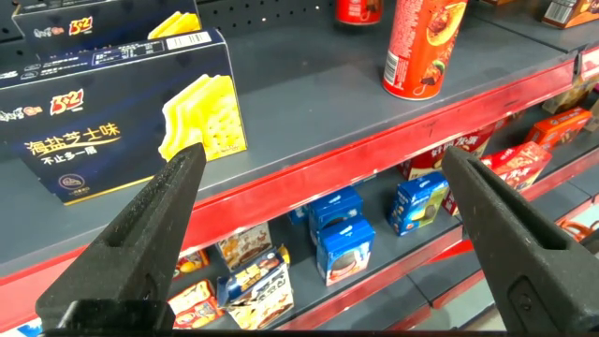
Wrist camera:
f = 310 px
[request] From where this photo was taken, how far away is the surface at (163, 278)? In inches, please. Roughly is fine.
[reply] I'd estimate 3 inches.
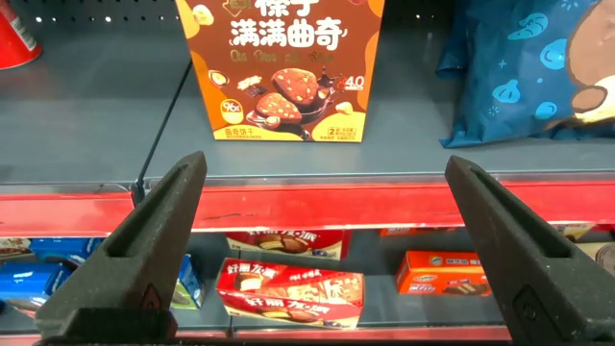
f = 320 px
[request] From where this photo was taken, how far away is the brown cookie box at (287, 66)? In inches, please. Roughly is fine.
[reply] I'd estimate 9 inches.
